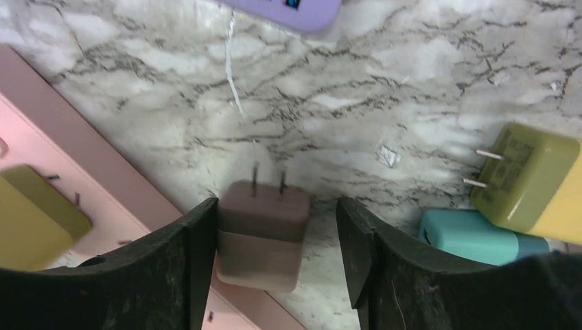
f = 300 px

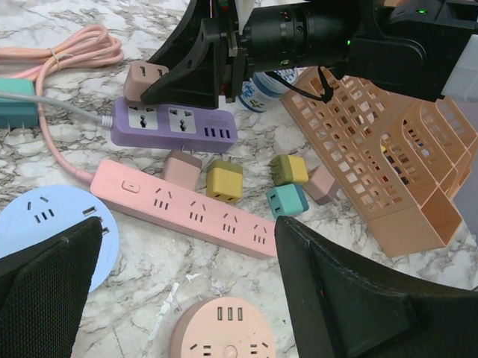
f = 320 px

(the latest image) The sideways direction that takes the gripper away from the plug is right.
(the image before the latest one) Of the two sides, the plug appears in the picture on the right.
